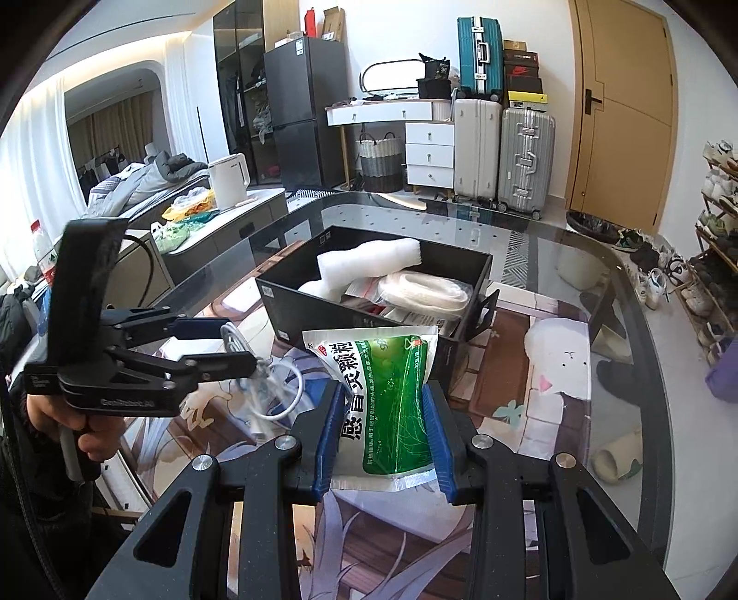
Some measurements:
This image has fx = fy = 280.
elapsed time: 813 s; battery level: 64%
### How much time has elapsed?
The elapsed time is 813 s.

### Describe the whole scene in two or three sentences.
A cluttered room is seen over a glass-topped table with an illustrated surface beneath the glass, where an open black box holds white items. A green and white packet is between two dark gripper jaws in front, and a hand holds another black gripper device on the left. In the background are a fridge, a white desk with drawers, stacked suitcases, a door and racks of shoes.

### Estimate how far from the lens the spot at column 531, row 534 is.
12.4 centimeters.

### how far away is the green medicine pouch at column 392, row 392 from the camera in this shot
11.8 centimeters.

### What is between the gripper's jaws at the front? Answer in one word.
Packet

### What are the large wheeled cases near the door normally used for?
Carrying belongings when travelling

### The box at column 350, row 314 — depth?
18.8 centimeters.

